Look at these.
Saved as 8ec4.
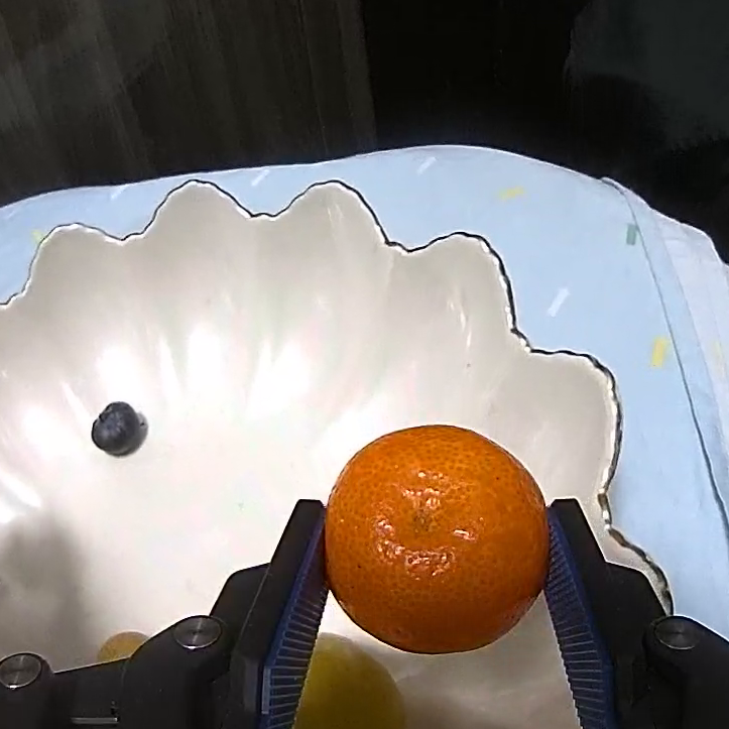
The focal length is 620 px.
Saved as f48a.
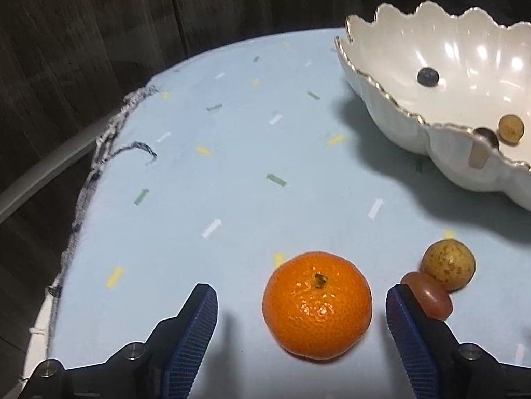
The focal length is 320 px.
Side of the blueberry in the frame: right.
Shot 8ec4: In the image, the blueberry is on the left.
